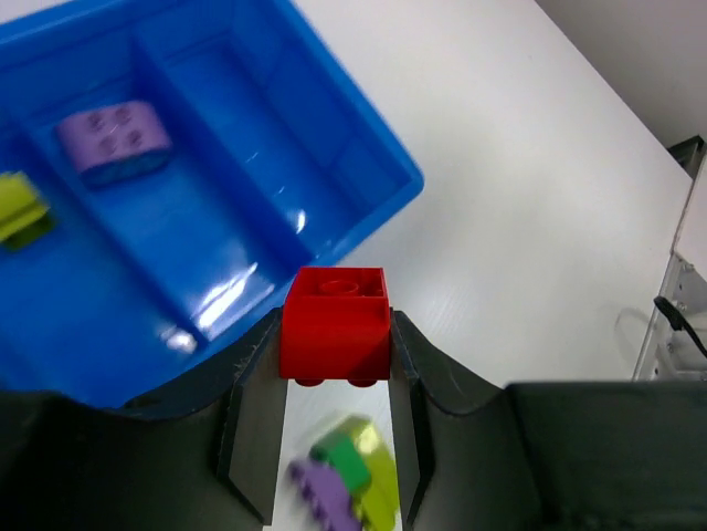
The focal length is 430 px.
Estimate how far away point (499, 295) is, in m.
0.41
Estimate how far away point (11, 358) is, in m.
0.24
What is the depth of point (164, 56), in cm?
30.0
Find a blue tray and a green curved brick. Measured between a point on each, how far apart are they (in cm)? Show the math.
Blue tray: at (158, 266), depth: about 29.0 cm
Green curved brick: at (335, 448), depth: about 28.6 cm
Offset across the image: about 17.0 cm
Depth offset = 29.0 - 28.6 = 0.4 cm
Straight-line distance = sqrt(offset across the image^2 + depth offset^2) = sqrt(17.0^2 + 0.4^2) = 17.0 cm
